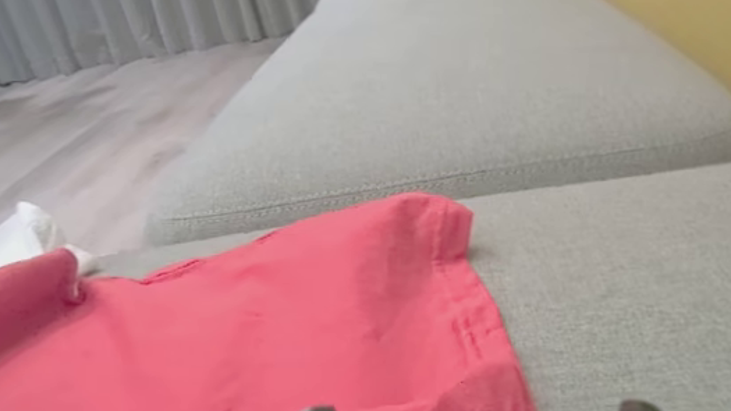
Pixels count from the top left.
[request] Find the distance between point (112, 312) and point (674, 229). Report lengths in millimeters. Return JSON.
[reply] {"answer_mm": 258}
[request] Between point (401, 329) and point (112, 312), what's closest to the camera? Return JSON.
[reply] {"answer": "point (401, 329)"}
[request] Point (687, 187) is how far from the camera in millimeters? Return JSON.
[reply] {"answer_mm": 363}
